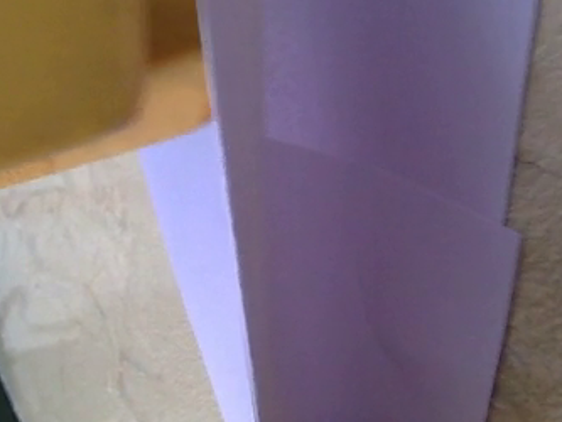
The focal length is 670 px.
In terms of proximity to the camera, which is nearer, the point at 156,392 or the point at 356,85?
the point at 356,85

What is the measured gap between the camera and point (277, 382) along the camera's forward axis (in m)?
0.077

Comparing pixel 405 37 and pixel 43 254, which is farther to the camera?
pixel 43 254

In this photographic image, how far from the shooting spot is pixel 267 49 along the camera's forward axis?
0.301ft

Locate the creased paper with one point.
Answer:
[370, 91]

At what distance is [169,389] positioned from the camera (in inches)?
6.50

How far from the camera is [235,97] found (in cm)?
6.1

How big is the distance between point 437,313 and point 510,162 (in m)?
0.020

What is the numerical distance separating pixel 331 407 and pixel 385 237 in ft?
0.082

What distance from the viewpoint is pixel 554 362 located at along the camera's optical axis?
6.8 centimetres

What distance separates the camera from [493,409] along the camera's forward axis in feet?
0.249

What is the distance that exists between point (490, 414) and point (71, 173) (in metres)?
0.163

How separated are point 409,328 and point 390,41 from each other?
0.113 feet

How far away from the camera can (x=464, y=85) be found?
7.0cm

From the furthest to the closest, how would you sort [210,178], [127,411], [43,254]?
1. [43,254]
2. [127,411]
3. [210,178]

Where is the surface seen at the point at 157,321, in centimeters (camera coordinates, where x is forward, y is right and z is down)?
(16.5, -3.0, 2.7)

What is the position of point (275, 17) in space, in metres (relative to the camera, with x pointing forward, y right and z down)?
(0.089, -0.001, -0.025)

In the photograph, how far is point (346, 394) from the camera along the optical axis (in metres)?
0.088
